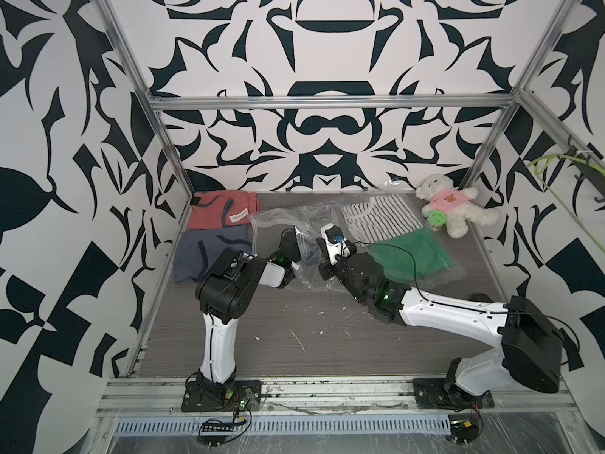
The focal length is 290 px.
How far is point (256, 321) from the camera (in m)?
0.888
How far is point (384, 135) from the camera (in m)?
1.063
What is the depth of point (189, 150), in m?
1.093
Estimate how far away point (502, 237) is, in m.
1.021
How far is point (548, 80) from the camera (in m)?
0.810
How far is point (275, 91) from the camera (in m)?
0.927
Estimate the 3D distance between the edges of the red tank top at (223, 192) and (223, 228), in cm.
17.7
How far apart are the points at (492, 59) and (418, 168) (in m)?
0.420
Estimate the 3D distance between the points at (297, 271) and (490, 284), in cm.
66.3
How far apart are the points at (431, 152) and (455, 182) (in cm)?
17.8
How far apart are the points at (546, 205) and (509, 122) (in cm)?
33.1
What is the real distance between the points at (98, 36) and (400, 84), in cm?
85.5
